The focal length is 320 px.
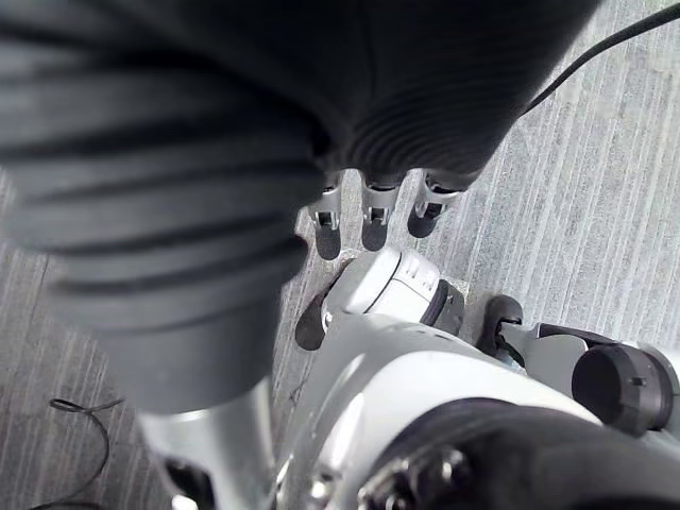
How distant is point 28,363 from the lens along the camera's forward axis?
0.533 m

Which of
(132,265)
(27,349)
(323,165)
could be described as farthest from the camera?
(27,349)

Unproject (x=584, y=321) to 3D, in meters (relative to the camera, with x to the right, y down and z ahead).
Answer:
(0.494, 0.102, 0.625)

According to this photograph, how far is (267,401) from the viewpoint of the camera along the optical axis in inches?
3.05

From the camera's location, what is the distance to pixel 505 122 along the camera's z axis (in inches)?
2.99

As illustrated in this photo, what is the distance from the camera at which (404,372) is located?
9.8 cm

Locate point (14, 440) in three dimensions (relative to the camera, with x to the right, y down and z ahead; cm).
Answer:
(-54.6, 29.4, 53.7)

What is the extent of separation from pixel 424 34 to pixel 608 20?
3.127 feet

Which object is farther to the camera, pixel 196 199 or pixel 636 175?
pixel 636 175

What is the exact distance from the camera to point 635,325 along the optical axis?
637 millimetres

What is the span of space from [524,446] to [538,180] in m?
0.671

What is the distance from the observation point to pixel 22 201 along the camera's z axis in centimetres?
3.6

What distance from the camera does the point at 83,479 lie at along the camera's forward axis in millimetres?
550

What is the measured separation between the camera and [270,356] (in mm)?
68

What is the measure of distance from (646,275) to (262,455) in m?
0.855

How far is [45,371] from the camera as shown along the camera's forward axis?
1.757 feet

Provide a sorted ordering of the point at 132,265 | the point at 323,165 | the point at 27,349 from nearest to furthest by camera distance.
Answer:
the point at 132,265, the point at 323,165, the point at 27,349

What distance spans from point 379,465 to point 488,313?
59.1cm

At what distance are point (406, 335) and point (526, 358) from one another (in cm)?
43.0

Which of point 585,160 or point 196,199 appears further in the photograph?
point 585,160

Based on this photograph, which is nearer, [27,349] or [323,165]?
[323,165]

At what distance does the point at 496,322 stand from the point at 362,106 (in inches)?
24.19

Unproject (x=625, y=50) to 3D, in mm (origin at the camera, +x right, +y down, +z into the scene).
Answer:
(573, -428, 608)
